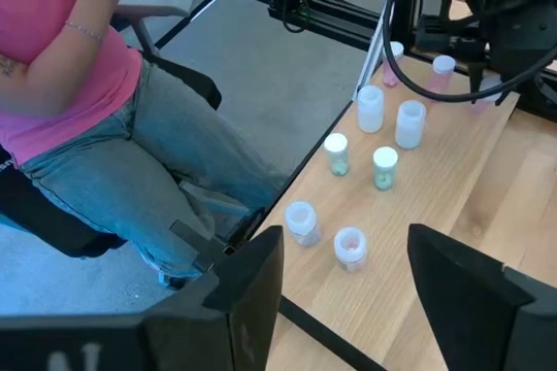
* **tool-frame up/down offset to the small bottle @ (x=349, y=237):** down 11cm
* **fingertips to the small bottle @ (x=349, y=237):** 23cm
